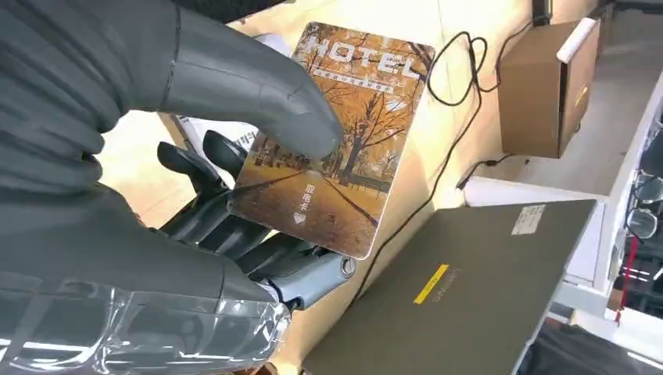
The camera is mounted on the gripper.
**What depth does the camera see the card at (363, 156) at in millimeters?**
127 mm

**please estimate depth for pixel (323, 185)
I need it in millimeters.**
128 mm

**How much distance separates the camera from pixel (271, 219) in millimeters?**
131 mm

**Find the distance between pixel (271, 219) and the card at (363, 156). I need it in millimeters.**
43 mm

